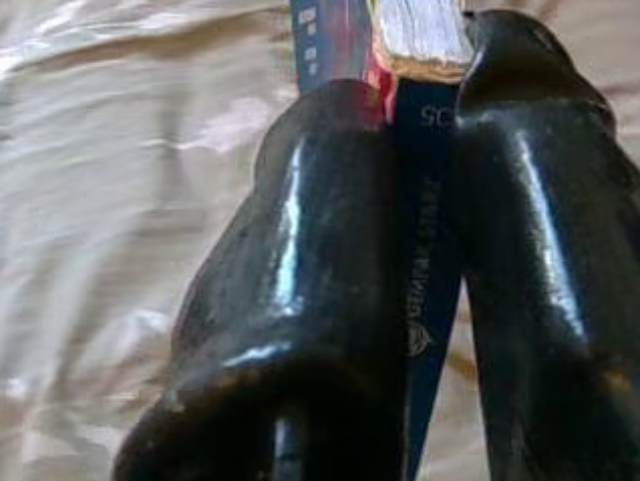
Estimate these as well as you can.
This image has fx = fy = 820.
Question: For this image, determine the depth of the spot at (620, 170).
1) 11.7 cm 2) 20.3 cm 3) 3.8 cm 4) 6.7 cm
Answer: 4

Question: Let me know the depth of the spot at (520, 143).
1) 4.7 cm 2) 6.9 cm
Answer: 2

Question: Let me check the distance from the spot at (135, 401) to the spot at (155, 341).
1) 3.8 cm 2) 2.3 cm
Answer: 1

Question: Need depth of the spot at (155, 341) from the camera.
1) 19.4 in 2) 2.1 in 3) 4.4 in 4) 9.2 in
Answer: 1

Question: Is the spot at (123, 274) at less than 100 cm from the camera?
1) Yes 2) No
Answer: 1

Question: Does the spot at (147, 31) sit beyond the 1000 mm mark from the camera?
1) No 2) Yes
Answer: 1

